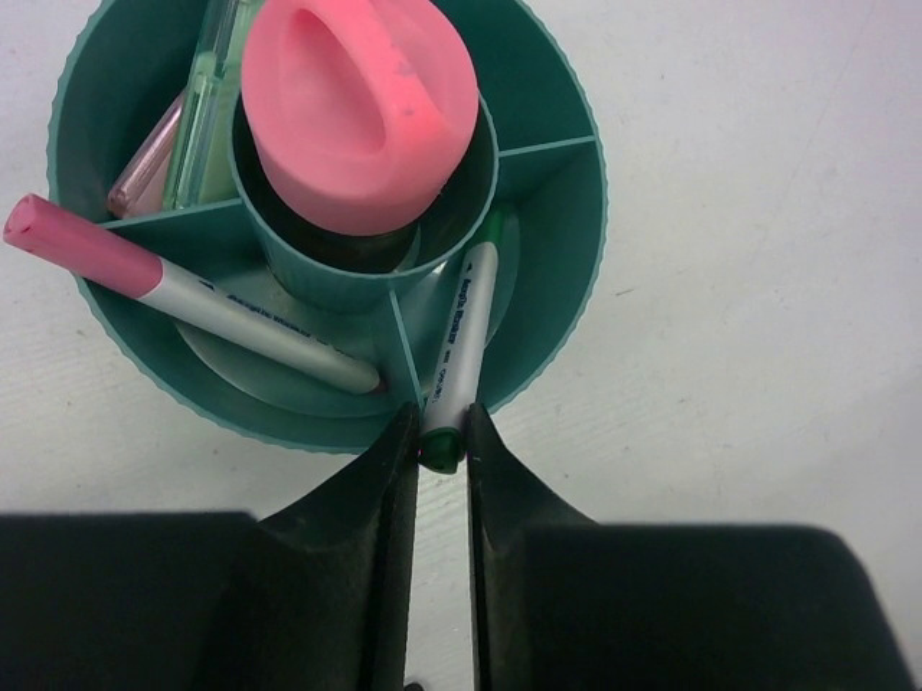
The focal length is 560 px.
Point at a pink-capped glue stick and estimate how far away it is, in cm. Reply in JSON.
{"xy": [360, 101], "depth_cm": 9.1}
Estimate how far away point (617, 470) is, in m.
0.274
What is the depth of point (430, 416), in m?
0.148
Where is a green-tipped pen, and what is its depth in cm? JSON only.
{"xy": [458, 339], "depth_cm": 16.4}
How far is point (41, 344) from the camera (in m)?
0.212
